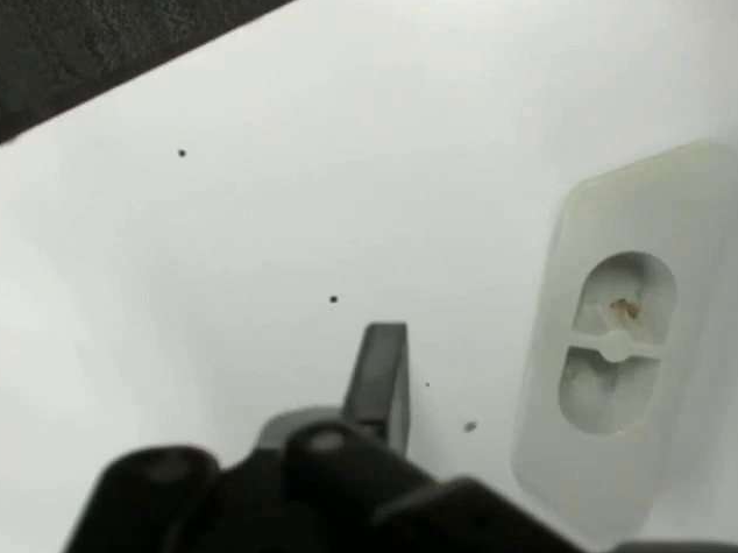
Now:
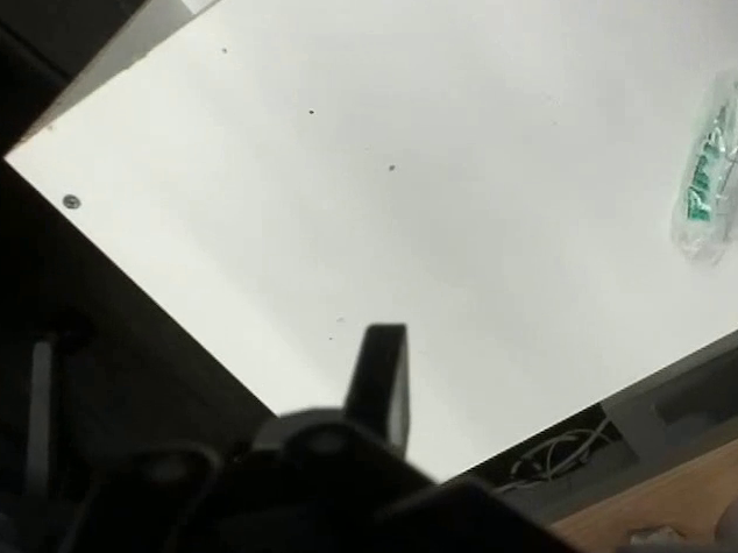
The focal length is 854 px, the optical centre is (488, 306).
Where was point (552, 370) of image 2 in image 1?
out of view
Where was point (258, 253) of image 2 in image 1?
hidden
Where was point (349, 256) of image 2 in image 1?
hidden
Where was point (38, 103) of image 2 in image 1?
out of view
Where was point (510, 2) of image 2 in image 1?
out of view
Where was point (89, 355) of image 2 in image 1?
out of view
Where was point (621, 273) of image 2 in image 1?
out of view
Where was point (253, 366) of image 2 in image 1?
out of view
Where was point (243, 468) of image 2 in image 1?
on the gripper
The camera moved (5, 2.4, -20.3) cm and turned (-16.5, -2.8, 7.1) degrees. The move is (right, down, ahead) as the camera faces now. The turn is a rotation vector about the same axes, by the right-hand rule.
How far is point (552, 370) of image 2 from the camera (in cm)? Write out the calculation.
Same point in image 1: out of view, so can't triangulate
Depth ≈ 47.6 cm
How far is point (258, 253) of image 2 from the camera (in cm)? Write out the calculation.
Same point in image 1: hidden, so can't triangulate
Depth ≈ 42.7 cm
